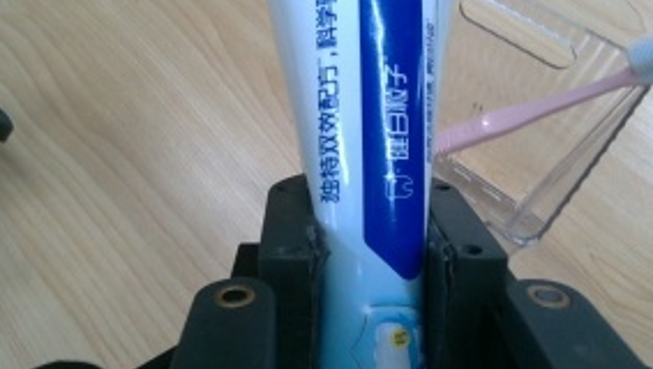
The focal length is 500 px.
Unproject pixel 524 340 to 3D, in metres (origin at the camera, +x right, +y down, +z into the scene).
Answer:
(0.026, 0.020, 0.065)

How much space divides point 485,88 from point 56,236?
243 millimetres

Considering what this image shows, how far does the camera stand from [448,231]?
82mm

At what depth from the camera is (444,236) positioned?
0.081m

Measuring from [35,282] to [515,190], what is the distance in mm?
270

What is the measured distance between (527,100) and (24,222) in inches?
10.83

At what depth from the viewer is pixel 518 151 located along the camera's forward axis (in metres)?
0.301

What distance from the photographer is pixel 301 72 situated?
81 mm

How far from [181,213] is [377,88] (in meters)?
0.226

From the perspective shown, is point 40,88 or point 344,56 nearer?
point 344,56

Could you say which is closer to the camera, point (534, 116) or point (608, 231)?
point (534, 116)

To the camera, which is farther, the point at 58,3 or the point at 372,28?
the point at 58,3

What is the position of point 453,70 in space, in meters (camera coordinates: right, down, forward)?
(0.064, -0.058, 0.256)

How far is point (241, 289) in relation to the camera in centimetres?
7.3

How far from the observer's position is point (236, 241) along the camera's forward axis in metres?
0.276

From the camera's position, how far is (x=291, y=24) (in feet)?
0.264

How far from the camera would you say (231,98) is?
1.059 ft

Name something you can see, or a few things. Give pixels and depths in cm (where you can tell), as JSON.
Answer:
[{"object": "pink toothbrush", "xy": [575, 98], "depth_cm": 19.7}, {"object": "holder", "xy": [568, 181]}]
